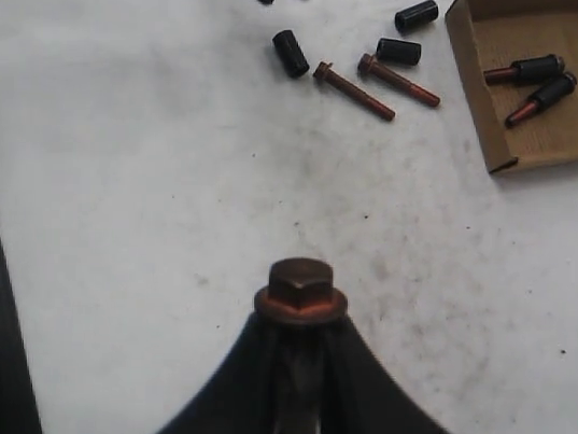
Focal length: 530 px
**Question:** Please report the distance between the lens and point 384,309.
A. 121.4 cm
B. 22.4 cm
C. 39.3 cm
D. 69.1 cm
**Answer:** C

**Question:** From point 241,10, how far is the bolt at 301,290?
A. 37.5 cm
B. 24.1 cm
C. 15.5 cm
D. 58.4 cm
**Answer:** A

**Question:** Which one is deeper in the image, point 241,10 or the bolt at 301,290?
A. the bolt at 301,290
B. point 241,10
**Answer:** B

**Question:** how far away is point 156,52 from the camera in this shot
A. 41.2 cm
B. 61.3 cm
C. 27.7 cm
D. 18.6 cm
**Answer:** A

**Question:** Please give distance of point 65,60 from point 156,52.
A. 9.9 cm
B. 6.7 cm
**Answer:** B

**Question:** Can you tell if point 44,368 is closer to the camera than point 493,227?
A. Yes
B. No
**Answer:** A

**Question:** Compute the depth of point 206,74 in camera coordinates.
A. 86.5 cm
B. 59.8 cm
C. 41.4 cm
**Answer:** C

